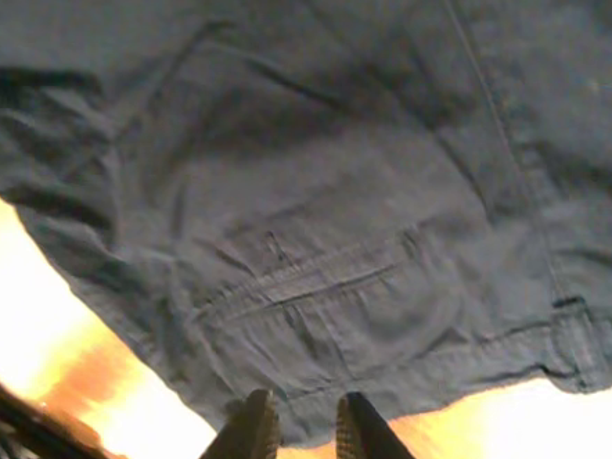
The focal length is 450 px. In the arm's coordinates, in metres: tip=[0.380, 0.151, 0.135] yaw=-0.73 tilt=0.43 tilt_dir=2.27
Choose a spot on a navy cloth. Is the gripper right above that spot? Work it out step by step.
Navy cloth: pixel (396, 200)
Where the gripper would land: (429, 222)
Gap right in the picture ≈ -0.017 m
Gap up in the picture ≈ 0.009 m
Picture right, in the arm's axes = (cos(yaw), sin(yaw)) = (cos(-0.73), sin(-0.73)) = (0.745, -0.667)
Picture up, in the arm's axes = (-sin(yaw), cos(yaw)) = (0.667, 0.745)
Move = gap right × picture right + gap up × picture up = -0.017 × (0.745, -0.667) + 0.009 × (0.667, 0.745) = (-0.007, 0.018) m
Goal = tip + move = (0.380, 0.151) + (-0.007, 0.018) = (0.373, 0.169) m
Length of the move = √((-0.007)² + 0.018²) = 0.019 m
Lined up (within 0.02 m)? 0.019 < 0.02, so yes
